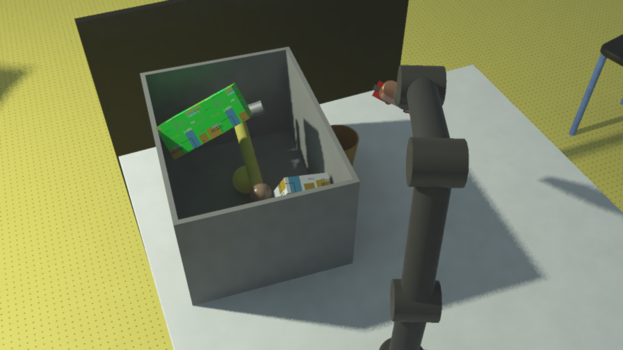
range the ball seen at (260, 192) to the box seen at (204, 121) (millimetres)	166
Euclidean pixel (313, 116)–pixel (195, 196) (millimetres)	305
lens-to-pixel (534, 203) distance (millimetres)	1259
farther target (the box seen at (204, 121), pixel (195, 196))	pixel (195, 196)
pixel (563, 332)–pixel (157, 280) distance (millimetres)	715
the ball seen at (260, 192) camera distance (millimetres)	1140
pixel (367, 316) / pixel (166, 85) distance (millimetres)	590
